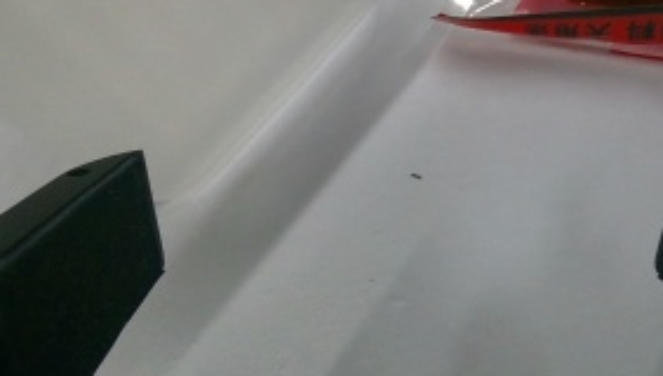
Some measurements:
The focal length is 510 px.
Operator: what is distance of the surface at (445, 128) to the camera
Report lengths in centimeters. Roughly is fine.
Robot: 17 centimeters
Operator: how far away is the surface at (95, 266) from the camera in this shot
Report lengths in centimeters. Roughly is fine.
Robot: 8 centimeters
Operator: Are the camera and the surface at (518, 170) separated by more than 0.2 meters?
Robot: no
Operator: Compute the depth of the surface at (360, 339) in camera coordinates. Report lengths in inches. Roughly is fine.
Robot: 6 inches
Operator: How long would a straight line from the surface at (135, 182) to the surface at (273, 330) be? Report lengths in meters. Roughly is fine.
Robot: 0.08 meters
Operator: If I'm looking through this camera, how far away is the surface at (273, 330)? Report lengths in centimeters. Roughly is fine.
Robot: 15 centimeters
